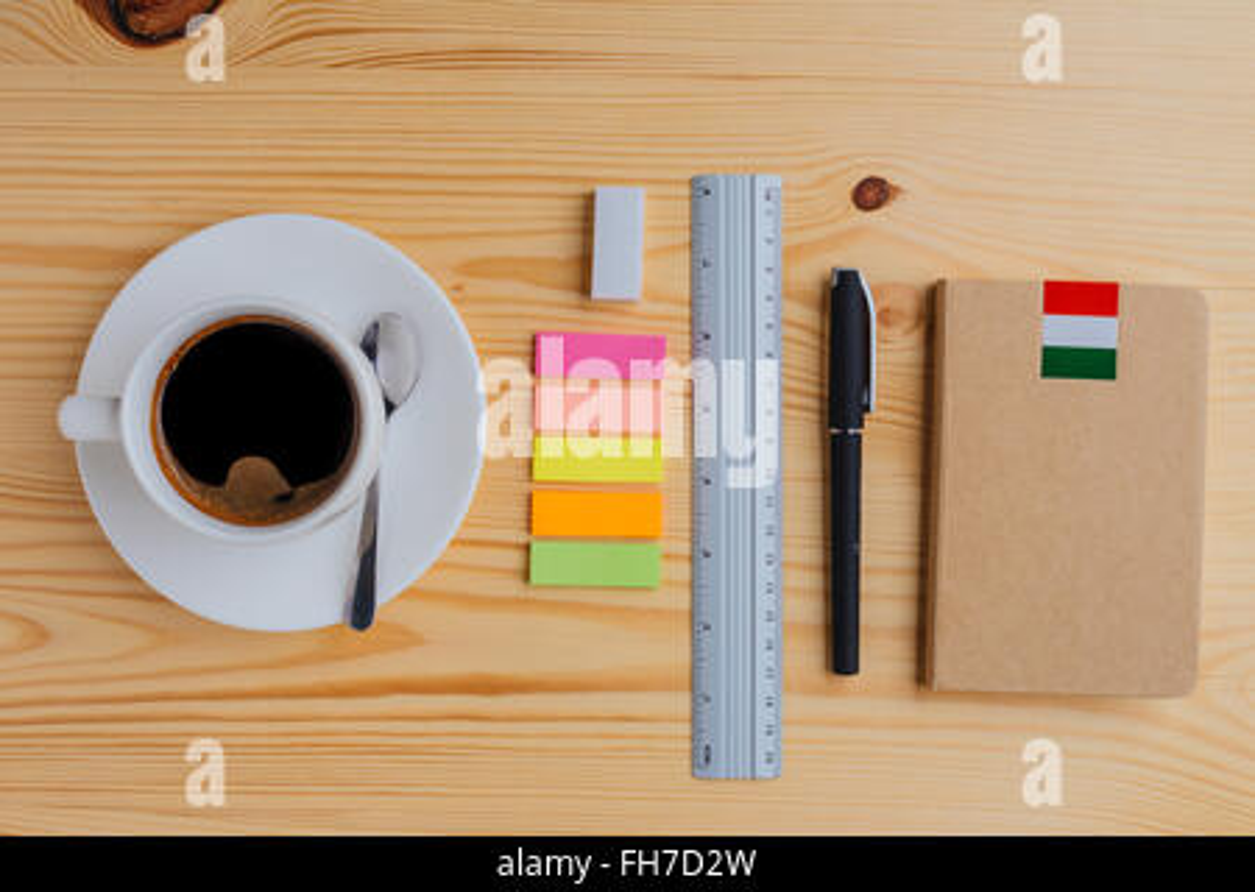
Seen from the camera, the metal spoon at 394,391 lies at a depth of 0.467 m.
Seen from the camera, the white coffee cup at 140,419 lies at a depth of 0.435 m.
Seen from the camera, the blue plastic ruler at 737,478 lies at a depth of 0.504 m.
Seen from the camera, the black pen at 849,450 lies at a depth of 0.499 m.
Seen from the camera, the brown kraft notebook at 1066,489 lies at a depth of 0.501 m.
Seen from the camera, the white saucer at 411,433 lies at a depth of 0.471 m.
